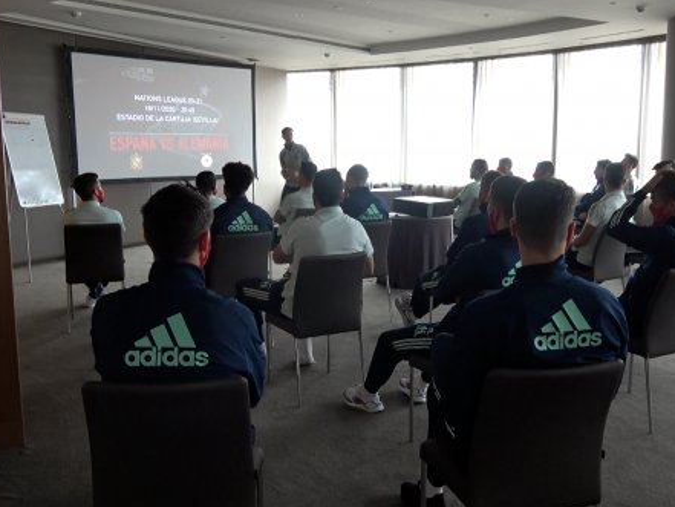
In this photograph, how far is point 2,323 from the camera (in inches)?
126

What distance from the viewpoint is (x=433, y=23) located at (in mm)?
8974

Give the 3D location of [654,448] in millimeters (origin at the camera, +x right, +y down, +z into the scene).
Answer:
(1447, 888, 3217)

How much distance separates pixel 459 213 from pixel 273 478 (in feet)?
13.3

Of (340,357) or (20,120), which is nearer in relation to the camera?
(340,357)

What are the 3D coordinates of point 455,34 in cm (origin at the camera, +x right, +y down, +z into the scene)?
(161, -299, 976)

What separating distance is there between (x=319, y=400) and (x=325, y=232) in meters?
0.91

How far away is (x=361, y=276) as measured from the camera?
365 centimetres

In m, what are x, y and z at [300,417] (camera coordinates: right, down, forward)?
(-0.18, 0.83, 3.64)

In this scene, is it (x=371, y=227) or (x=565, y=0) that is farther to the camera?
(x=565, y=0)

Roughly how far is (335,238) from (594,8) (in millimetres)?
4753

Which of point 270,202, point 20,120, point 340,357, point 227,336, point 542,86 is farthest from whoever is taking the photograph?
point 270,202

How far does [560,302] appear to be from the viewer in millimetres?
1812

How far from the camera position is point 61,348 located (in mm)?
4924

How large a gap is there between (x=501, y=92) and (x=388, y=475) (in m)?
9.02

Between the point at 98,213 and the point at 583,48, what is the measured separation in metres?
7.03

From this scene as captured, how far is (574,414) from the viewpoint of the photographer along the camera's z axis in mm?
1787

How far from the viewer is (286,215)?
19.4 feet

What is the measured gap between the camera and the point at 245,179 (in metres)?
4.62

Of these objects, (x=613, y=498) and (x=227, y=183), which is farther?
(x=227, y=183)

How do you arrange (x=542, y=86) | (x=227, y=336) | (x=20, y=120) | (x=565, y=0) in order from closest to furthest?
(x=227, y=336)
(x=565, y=0)
(x=20, y=120)
(x=542, y=86)

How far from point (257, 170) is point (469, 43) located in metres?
4.45

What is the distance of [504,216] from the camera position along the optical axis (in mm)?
2771
